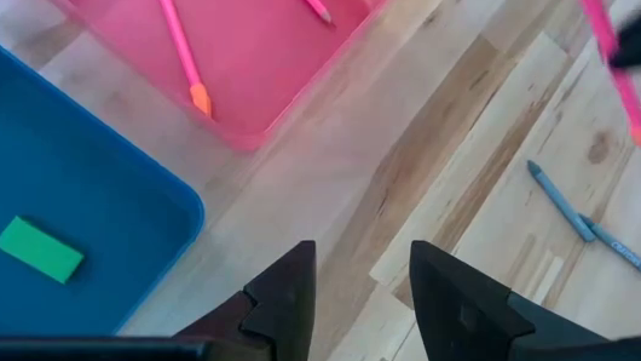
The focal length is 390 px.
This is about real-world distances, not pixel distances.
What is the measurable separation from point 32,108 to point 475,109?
32.8 cm

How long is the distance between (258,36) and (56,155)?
162 millimetres

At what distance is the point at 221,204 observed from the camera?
0.276 metres

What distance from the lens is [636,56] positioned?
147mm

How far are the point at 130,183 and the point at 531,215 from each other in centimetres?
31.0

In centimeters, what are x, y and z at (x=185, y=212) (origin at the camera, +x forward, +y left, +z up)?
(26.9, 9.2, -2.2)

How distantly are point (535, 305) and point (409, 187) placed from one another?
0.782 ft

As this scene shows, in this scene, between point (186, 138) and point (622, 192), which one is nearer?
point (186, 138)

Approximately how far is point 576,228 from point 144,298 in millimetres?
341

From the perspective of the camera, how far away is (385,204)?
11.72 inches

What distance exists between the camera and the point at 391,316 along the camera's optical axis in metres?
0.282

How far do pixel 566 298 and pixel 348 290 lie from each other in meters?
0.186

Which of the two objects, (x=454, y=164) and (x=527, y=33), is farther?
(x=527, y=33)

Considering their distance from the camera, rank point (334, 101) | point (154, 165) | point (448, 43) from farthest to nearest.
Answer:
point (448, 43)
point (334, 101)
point (154, 165)

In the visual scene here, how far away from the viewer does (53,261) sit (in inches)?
9.66

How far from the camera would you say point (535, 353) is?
52 millimetres

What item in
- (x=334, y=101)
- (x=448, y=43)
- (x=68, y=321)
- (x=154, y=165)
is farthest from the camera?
(x=448, y=43)

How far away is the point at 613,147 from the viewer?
13.66 inches

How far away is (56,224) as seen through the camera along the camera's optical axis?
0.254 meters

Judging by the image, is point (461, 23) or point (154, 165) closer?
point (154, 165)

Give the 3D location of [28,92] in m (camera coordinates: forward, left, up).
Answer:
(0.266, 0.193, 0.058)

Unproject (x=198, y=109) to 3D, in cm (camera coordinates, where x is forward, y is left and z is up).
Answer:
(28.1, 8.5, 5.0)

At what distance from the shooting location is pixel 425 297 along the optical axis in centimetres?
9.2
